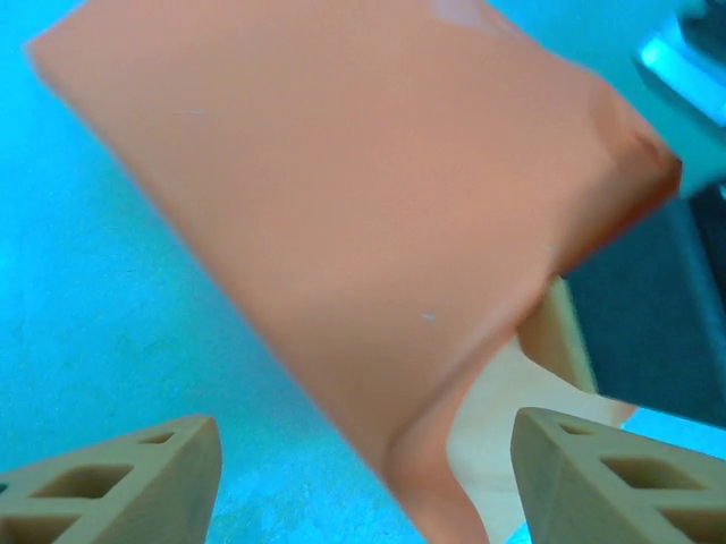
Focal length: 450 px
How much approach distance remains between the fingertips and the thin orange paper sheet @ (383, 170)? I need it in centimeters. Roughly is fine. 9 cm
